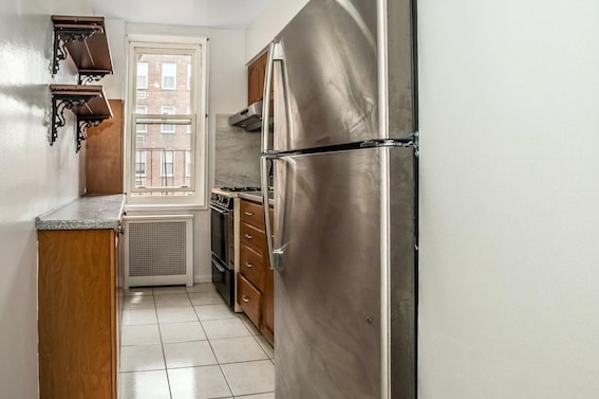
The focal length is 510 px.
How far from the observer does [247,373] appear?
297 cm

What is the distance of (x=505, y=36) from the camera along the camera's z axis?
1.08m

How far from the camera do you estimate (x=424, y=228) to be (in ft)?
4.57

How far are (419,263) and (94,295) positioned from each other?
1.36m

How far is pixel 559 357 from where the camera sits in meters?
0.95

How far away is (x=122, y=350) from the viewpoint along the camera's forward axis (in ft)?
10.8

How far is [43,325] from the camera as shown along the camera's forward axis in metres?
2.01

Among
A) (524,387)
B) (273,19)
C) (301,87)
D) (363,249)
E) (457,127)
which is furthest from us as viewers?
(273,19)

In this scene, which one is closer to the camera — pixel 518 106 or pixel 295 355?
pixel 518 106

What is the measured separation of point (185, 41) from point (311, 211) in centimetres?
411

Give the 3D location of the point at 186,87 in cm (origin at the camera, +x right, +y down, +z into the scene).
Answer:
(-121, -120, 548)

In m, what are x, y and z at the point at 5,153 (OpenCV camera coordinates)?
(-0.90, -0.14, 1.55)

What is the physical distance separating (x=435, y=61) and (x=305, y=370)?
1176 millimetres

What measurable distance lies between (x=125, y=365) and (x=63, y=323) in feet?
3.75

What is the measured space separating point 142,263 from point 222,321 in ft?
5.19

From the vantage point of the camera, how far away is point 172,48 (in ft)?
17.6

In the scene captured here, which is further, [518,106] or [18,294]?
[18,294]

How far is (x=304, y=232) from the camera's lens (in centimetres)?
186

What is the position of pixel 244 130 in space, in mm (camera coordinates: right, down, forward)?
(-586, -732, 5454)

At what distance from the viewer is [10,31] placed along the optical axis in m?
1.60

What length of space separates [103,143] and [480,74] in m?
4.49

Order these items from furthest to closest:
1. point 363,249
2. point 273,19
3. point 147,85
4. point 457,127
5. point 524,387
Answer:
point 147,85 → point 273,19 → point 363,249 → point 457,127 → point 524,387

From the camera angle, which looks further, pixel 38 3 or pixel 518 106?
pixel 38 3
